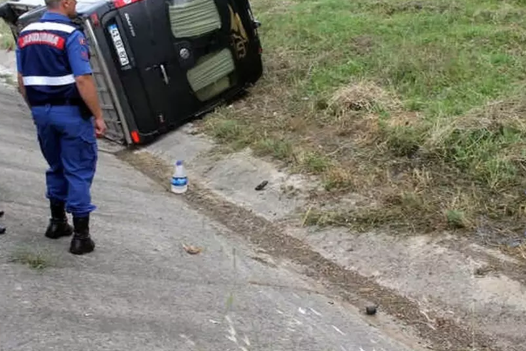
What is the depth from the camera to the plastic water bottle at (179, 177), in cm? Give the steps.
Opposite edges: (179, 160), (179, 194)
Physical span across the line of sight ≈ 32.3 cm
Span in pixels = 194 - 160 = 34 px
Focal length ≈ 690 px
Depth = focal length · physical span / span in pixels = 690 · 32.3 / 34 = 655.5 cm
